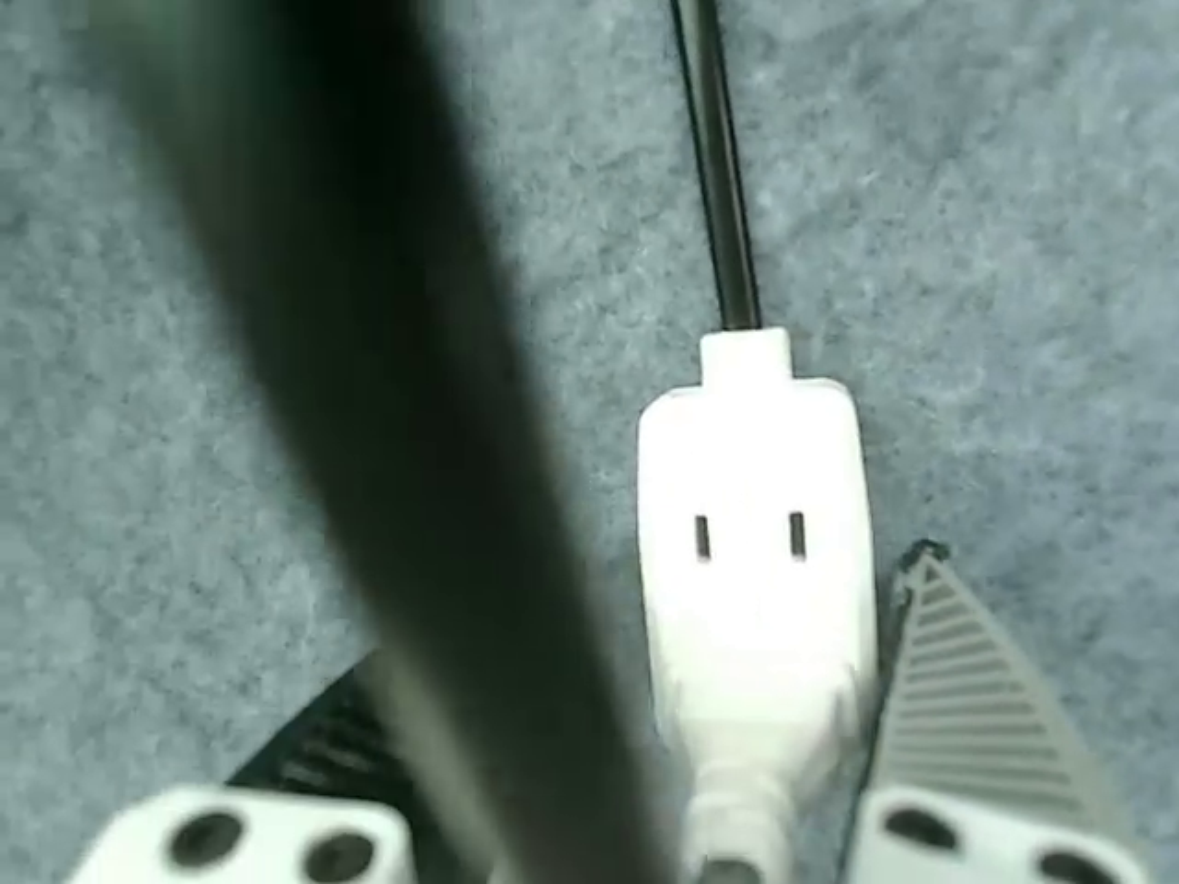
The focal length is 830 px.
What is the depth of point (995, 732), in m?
0.085
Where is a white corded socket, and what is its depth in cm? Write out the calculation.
Position in the image: (756, 523)
Opposite edges: (647, 616), (873, 598)
Span in the image = √((873 - 647)² + (616 - 598)²) = 227 px
Real span ≈ 2.8 cm
Depth = focal length × real span / span in the image = 830 × 2.8 / 227 = 10.2 cm
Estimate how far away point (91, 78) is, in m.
0.113
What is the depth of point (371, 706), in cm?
9.4
